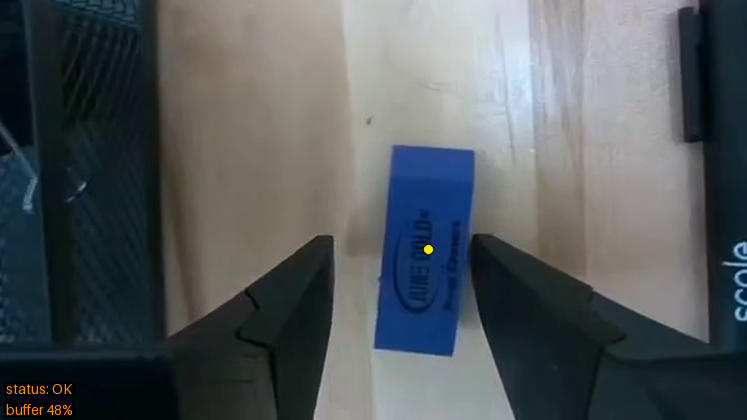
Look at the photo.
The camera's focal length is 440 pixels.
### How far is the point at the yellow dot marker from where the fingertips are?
0.9 cm

